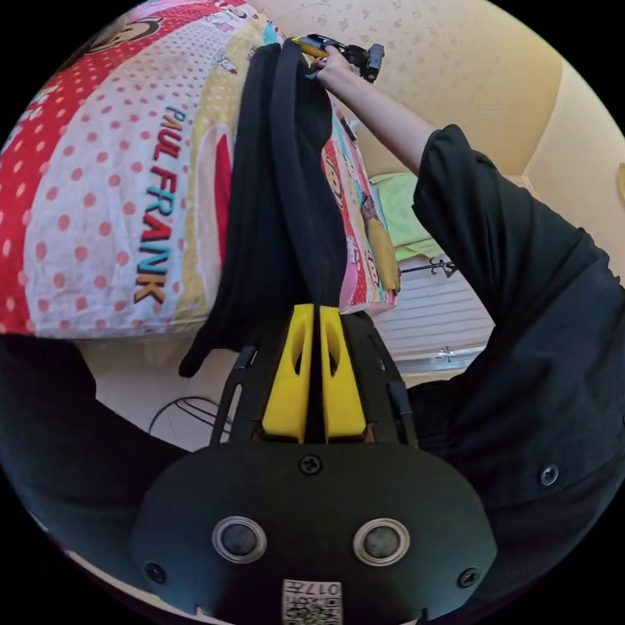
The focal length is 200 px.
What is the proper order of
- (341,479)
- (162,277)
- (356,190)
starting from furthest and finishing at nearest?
(356,190) → (162,277) → (341,479)

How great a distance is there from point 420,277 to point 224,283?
8.842 feet

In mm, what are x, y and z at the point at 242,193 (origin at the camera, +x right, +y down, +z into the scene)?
(-78, -131, 188)

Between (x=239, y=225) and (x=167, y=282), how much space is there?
0.09 meters

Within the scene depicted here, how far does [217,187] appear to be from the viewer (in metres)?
0.17

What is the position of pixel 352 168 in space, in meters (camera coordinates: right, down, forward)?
(0.214, -0.801, 0.919)

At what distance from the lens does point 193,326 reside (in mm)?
184

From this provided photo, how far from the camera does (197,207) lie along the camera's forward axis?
5.73 inches

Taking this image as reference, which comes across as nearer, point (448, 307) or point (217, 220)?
point (217, 220)

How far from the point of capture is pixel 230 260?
0.591 feet

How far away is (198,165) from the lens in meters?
0.14

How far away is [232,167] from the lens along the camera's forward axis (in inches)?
7.28

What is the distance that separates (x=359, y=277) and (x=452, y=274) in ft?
7.69

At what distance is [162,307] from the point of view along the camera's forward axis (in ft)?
0.45

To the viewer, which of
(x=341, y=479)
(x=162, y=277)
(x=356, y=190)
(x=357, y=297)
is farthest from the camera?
(x=356, y=190)

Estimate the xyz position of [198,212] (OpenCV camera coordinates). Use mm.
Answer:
(-103, -89, 148)

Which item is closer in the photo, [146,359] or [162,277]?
[162,277]

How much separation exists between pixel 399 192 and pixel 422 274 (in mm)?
1088

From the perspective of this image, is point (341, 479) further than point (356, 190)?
No

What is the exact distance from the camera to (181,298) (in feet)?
0.49

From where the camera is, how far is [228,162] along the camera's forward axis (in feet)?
0.59

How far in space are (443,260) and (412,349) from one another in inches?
49.90

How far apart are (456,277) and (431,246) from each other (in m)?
0.55
